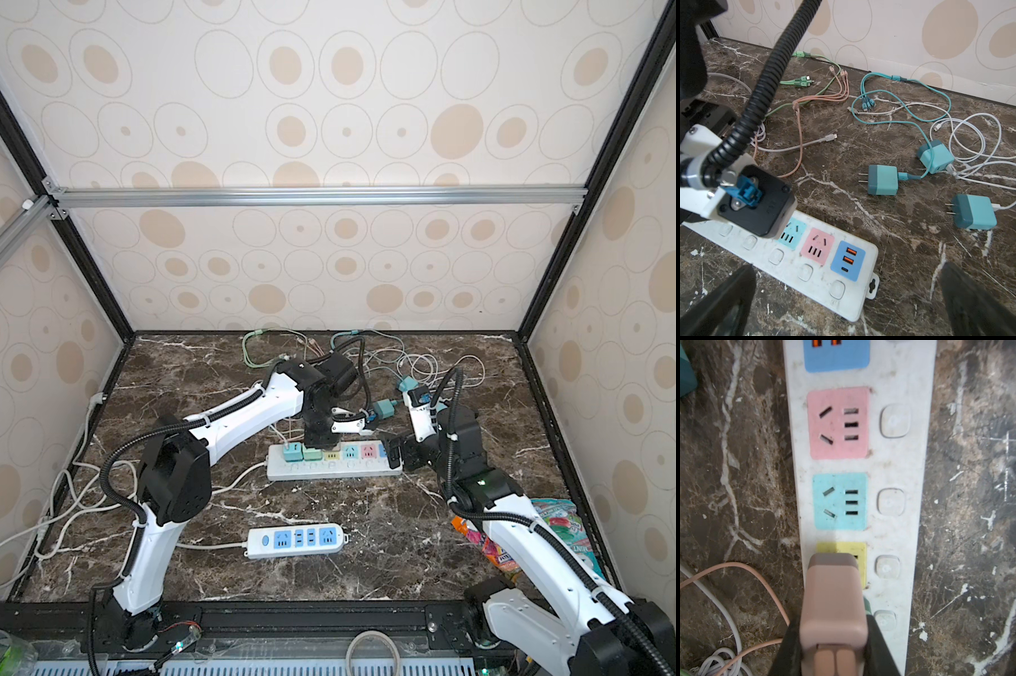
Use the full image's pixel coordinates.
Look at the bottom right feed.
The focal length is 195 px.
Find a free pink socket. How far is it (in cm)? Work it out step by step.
Pixel: (839, 423)
Endpoints: (808, 424), (868, 422)
Apparent size = sqrt((868 - 808)**2 + (424 - 422)**2) = 60 px
Physical size ~ 3.4 cm
Distance from the camera = focal length * physical size / apparent size = 195 * 3.4 / 60 = 11.1 cm
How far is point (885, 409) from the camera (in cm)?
10.4
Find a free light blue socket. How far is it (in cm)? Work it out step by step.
Pixel: (840, 501)
Endpoints: (840, 473), (840, 530)
Apparent size = 530 - 473 = 57 px
Physical size ~ 3.4 cm
Distance from the camera = focal length * physical size / apparent size = 195 * 3.4 / 57 = 11.6 cm
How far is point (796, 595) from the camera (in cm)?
18.3
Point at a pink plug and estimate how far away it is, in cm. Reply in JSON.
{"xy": [834, 596], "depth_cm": 8.0}
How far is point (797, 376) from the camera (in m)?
0.10
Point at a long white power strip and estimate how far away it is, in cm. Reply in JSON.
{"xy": [896, 533], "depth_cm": 12.3}
